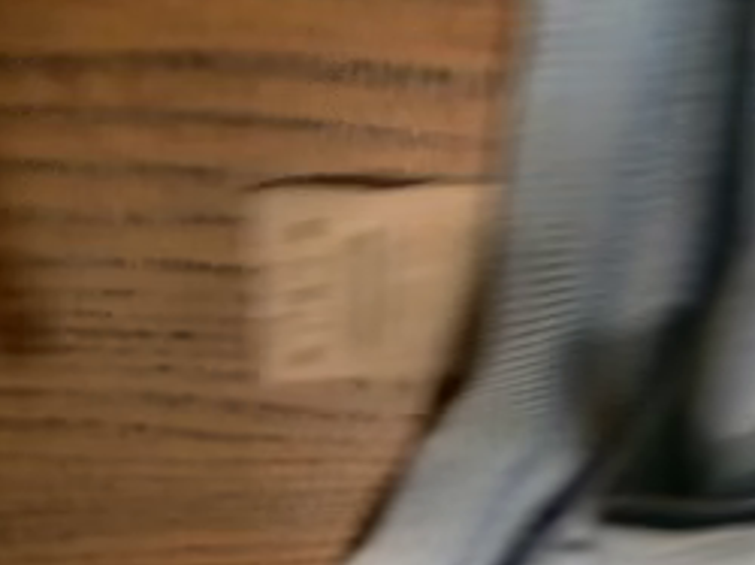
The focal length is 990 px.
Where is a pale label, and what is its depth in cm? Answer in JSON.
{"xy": [348, 282], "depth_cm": 10.8}
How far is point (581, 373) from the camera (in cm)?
12.2
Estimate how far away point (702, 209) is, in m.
0.108
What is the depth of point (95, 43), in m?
0.086
